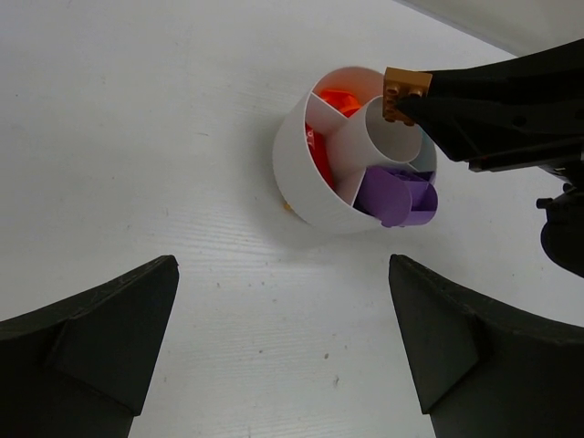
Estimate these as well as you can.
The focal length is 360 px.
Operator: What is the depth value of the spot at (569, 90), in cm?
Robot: 22.7 cm
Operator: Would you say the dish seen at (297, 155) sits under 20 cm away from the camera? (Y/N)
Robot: N
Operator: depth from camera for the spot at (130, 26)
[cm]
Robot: 34.3 cm
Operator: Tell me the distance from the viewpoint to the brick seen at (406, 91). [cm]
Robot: 25.6 cm
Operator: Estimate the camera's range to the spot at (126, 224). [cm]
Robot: 30.4 cm
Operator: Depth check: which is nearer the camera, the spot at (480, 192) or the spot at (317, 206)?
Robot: The spot at (317, 206)
